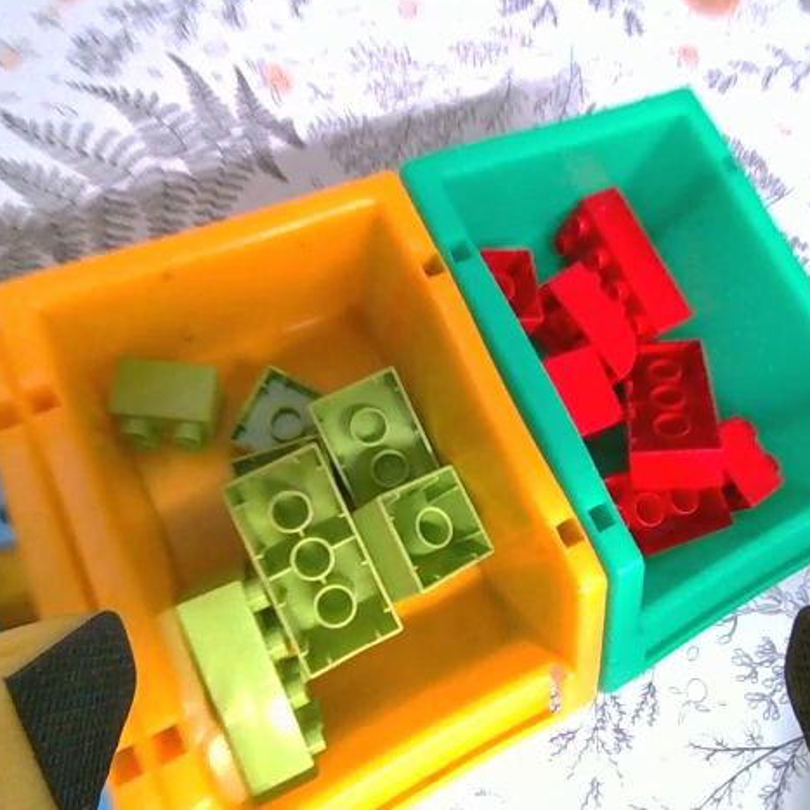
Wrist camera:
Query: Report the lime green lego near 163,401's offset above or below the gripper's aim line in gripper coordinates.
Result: Down 2.5 centimetres
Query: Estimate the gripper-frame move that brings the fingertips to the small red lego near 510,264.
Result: Right 2.4 centimetres, up 0.0 centimetres and forward 19.9 centimetres
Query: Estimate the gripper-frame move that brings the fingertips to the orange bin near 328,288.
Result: Left 4.4 centimetres, up 0.1 centimetres and forward 16.4 centimetres
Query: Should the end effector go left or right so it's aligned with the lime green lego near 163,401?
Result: Left
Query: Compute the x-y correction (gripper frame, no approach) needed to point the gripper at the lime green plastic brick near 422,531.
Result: Left 0.9 centimetres and down 6.2 centimetres
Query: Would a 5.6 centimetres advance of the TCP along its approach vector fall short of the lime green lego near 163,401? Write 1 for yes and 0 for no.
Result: 1
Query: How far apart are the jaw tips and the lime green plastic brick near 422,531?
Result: 12.4 centimetres
